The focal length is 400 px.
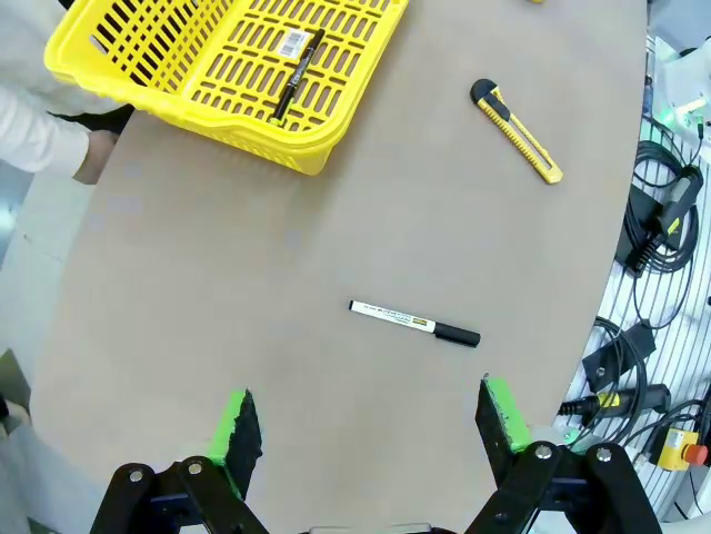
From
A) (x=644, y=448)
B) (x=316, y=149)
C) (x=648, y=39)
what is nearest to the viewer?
(x=316, y=149)

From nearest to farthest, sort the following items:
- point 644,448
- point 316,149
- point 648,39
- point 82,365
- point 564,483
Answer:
point 564,483 < point 316,149 < point 82,365 < point 644,448 < point 648,39

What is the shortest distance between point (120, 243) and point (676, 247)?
2.782 feet

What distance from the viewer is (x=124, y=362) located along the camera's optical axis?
1.277 ft

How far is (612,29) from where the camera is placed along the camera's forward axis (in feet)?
1.420

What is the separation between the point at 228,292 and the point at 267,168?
5.28 inches

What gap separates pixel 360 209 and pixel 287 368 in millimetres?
177

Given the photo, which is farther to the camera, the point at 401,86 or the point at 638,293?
the point at 638,293

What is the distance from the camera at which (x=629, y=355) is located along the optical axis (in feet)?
1.741

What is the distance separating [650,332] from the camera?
54.0cm

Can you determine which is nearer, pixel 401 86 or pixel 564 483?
pixel 564 483

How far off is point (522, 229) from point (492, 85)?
0.557ft

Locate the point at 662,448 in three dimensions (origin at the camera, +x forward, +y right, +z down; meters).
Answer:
(0.507, 0.545, 0.312)

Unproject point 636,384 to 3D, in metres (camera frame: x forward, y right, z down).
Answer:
(0.536, 0.471, 0.188)

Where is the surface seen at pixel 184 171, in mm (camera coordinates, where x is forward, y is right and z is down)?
(402, -183, -108)

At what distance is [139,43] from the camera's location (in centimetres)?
30.0

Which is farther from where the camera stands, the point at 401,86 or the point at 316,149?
the point at 401,86

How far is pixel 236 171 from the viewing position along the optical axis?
40.4cm

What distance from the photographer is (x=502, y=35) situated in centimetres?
42.3

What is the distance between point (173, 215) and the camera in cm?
39.9

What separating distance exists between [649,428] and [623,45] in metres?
0.618

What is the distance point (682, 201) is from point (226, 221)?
0.710 m

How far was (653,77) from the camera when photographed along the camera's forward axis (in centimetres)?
57.6
